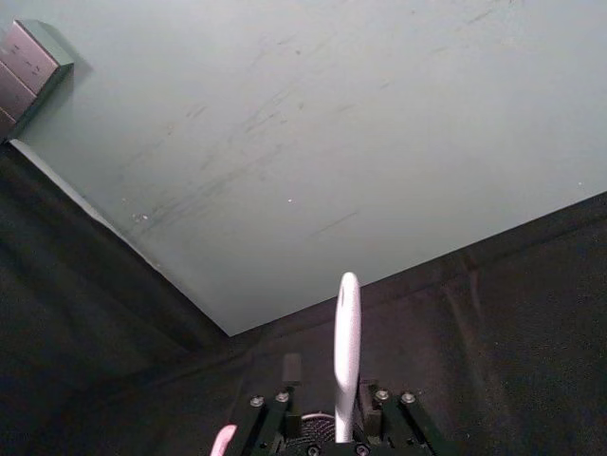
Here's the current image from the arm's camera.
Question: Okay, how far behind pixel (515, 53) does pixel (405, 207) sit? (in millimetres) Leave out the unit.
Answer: 173

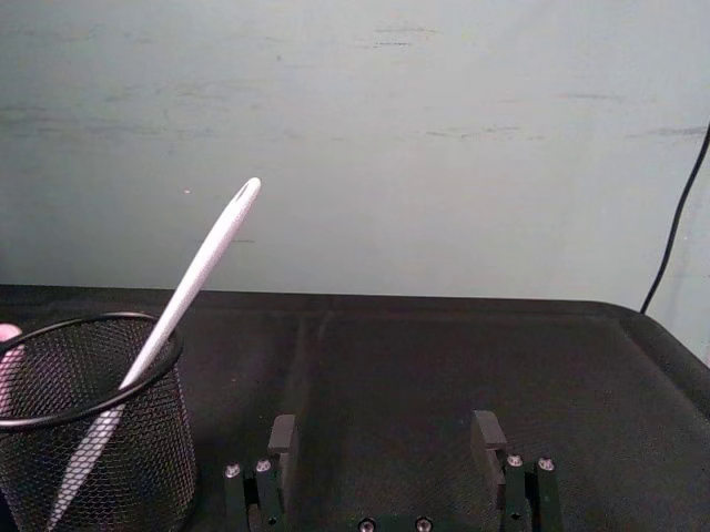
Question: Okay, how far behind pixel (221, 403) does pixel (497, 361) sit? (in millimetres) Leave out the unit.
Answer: 52

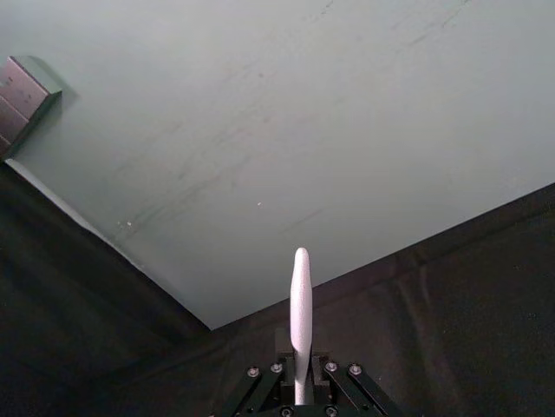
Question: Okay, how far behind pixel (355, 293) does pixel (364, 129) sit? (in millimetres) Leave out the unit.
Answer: 244

